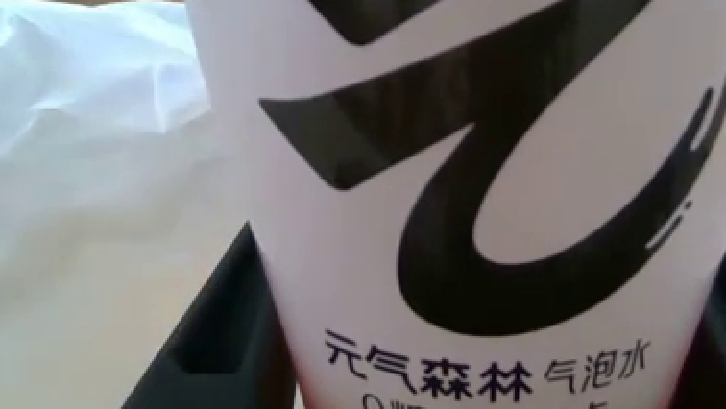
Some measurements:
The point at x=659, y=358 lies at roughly 7 centimeters from the camera.
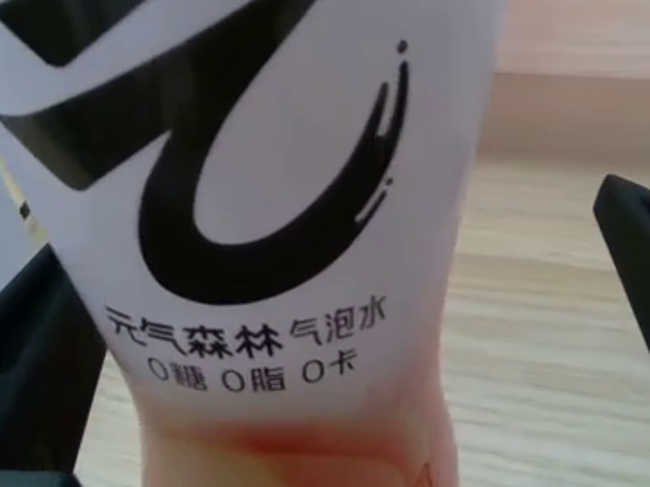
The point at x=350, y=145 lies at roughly 5 centimeters from the camera.
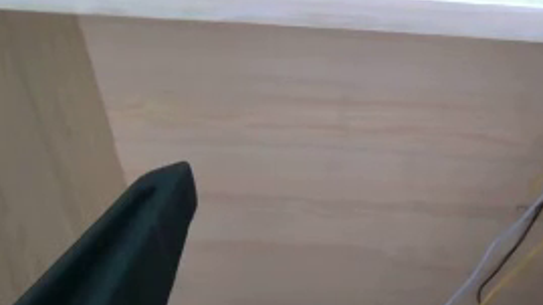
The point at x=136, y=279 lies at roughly 11 centimeters from the camera.
